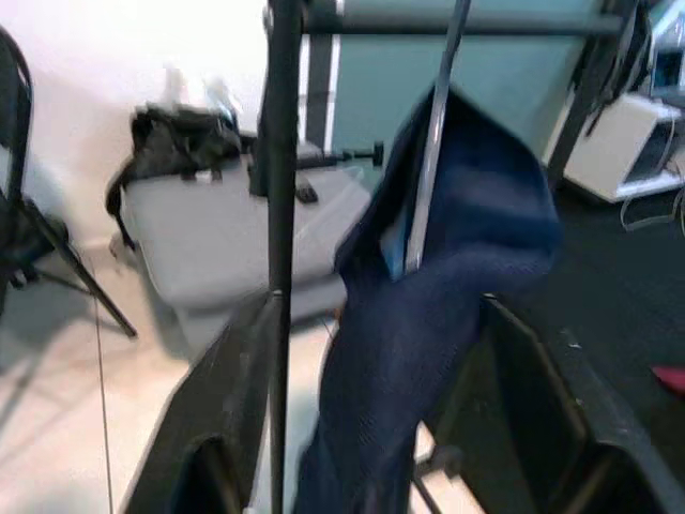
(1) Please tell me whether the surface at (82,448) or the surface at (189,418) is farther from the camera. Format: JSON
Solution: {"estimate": "surface at (82,448)"}
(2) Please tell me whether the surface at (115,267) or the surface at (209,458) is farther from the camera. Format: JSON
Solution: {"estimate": "surface at (115,267)"}
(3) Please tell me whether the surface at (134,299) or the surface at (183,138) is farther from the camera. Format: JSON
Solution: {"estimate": "surface at (134,299)"}
